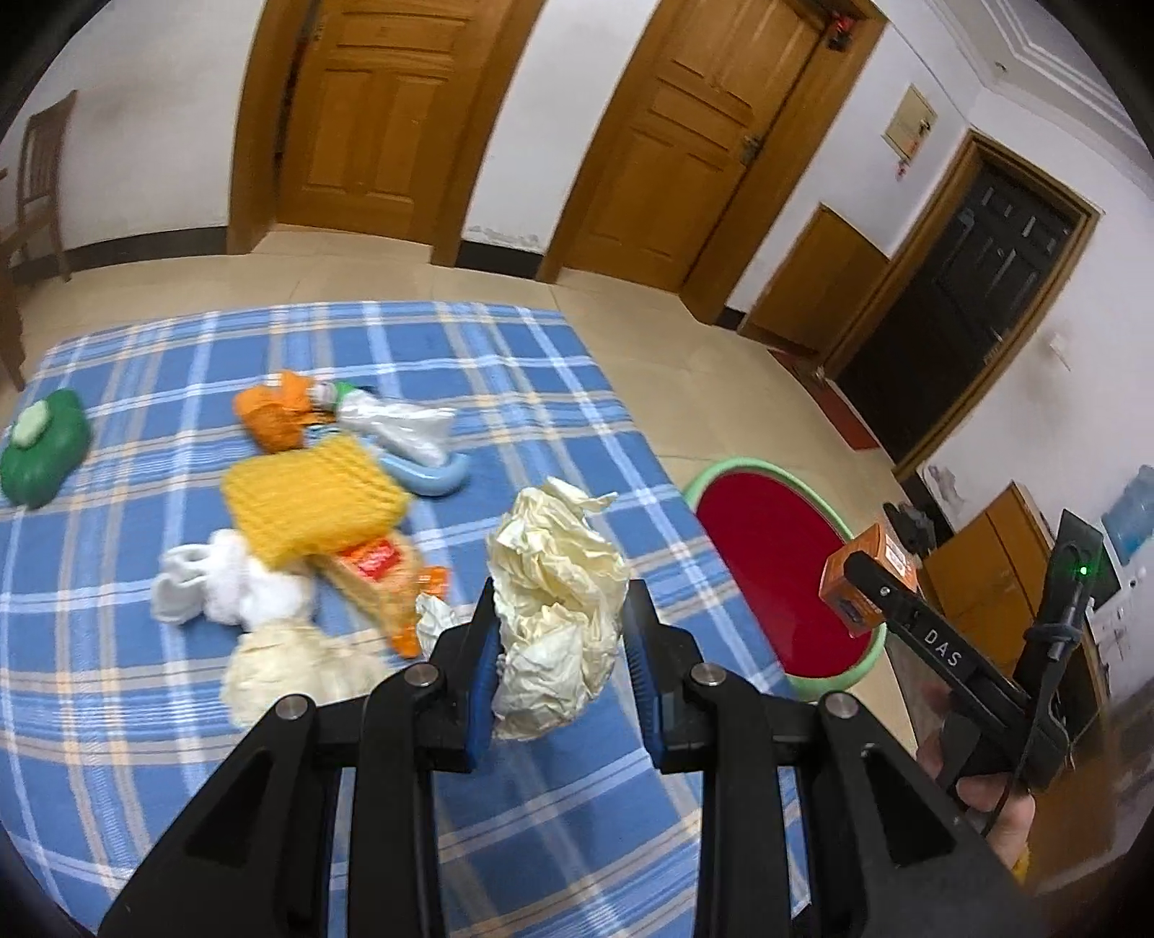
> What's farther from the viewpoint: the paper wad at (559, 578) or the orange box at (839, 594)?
The orange box is more distant.
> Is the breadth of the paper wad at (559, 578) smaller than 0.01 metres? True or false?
False
